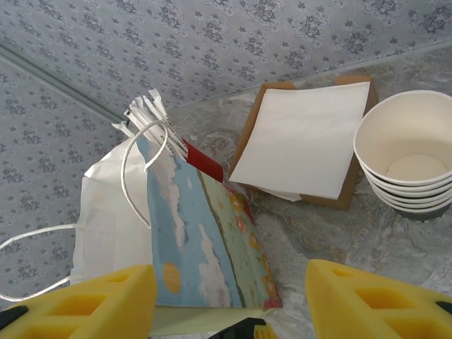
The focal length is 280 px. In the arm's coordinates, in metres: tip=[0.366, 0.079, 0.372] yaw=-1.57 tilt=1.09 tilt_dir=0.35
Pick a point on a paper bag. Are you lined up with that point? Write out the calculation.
Paper bag: pixel (191, 233)
Where the gripper would land if it went straight down: (385, 314)
Error right in the image ≈ -0.161 m
Error up in the image ≈ 0.087 m
Image right, in the arm's axes = (cos(yaw), sin(yaw)) = (cos(-1.57), sin(-1.57)) = (0.001, -1.000)
Image up, in the arm's axes = (-sin(yaw), cos(yaw)) = (1.000, 0.001)
Move = error right · image right + error up · image up = -0.161 · (0.001, -1.000) + 0.087 · (1.000, 0.001) = (0.087, 0.161) m
Goal = tip + move = (0.366, 0.079) + (0.087, 0.161) = (0.453, 0.240) m
Distance to move = √(0.087² + 0.161²) = 0.183 m
Lined up (within 0.02 m)? 0.183 ≥ 0.02, so no
